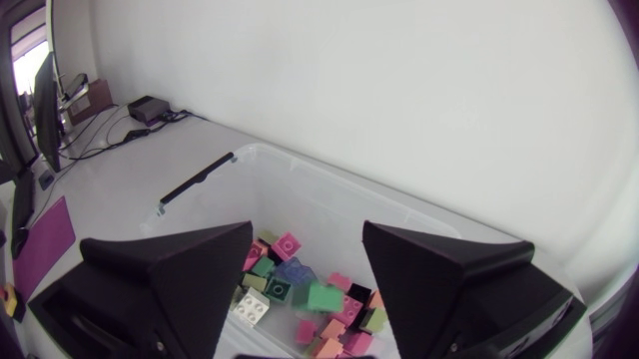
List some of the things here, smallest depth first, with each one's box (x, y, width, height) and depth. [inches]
- pink toy block: [312, 338, 31, 20]; 7.5 in
- pink toy block: [343, 332, 29, 24]; 8.4 in
- green toy block: [359, 308, 28, 26]; 8.8 in
- white toy block: [233, 287, 37, 39]; 9.0 in
- pink toy block: [296, 320, 22, 24]; 9.1 in
- pink toy block: [320, 319, 25, 21]; 9.2 in
- pink toy block: [328, 295, 34, 31]; 9.8 in
- green toy block: [242, 273, 26, 19]; 11.0 in
- pink toy block: [327, 272, 25, 20]; 11.4 in
- green toy block: [264, 277, 28, 26]; 11.4 in
- blue translucent toy block: [275, 257, 42, 29]; 11.9 in
- green toy block: [251, 256, 24, 21]; 11.9 in
- clear plastic bin: [146, 144, 314, 214]; 12.0 in
- pink toy block: [272, 232, 30, 29]; 12.7 in
- green toy block: [258, 230, 21, 15]; 13.5 in

